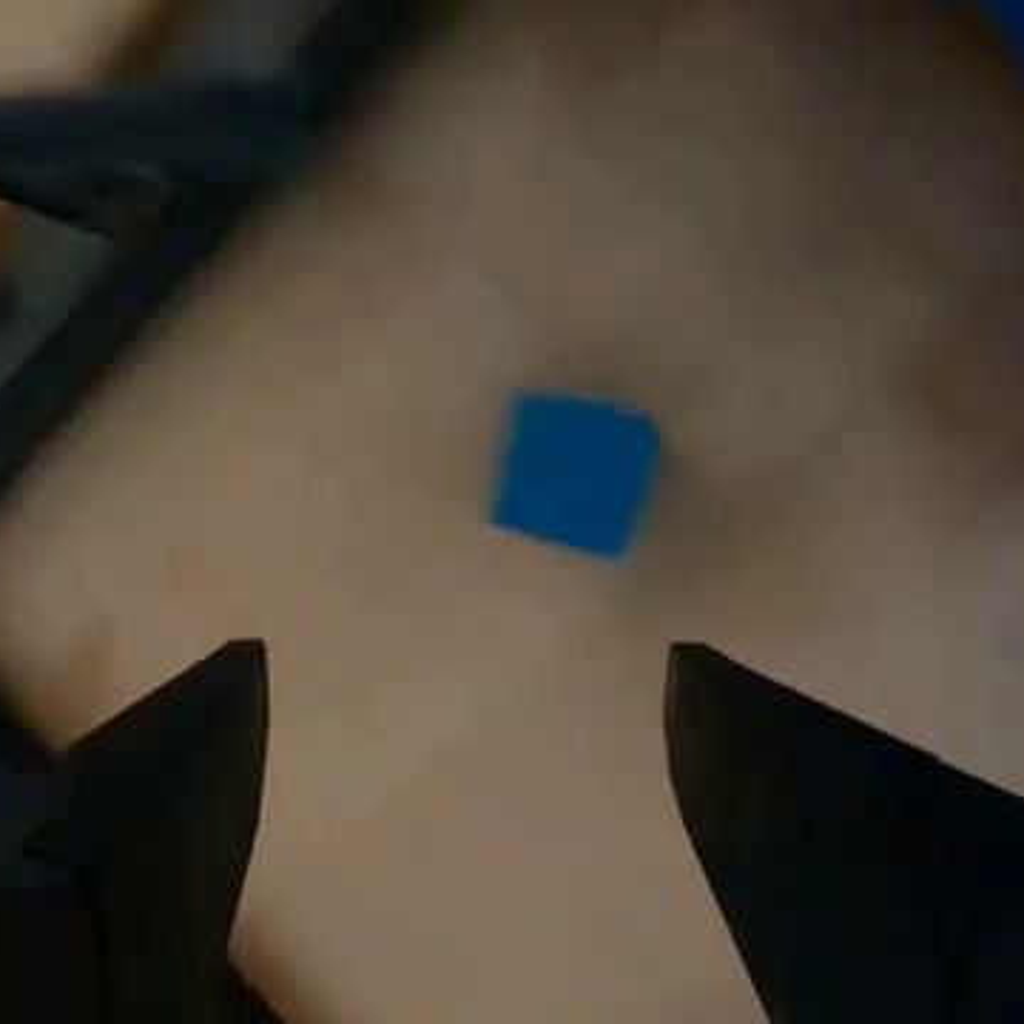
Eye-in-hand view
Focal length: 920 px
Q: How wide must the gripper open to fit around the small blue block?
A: Approximately 0.03 m.
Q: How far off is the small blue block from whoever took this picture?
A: Approximately 0.20 m.
